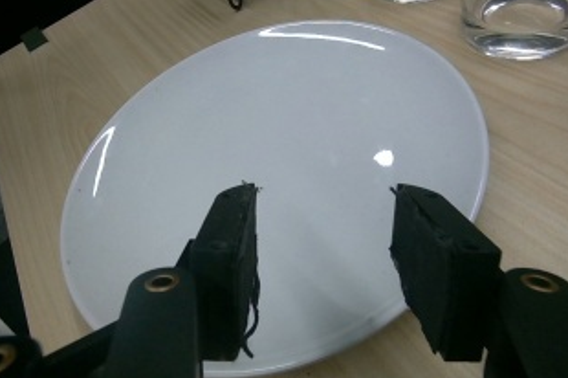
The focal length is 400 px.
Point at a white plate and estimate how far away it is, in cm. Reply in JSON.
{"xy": [319, 111], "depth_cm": 21.8}
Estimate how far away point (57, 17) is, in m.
0.475
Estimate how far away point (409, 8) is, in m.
0.263
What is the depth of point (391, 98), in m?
0.203
